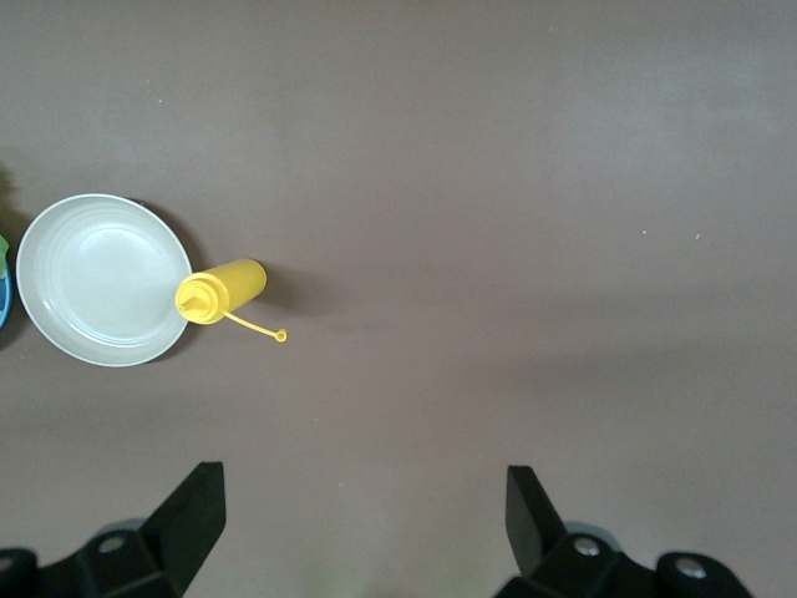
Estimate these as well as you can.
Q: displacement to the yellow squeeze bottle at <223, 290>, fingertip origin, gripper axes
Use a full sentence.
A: The arm brings its fingertips to the yellow squeeze bottle at <223, 290> by translating the gripper 14.9 cm left, 3.7 cm up and 28.2 cm forward.
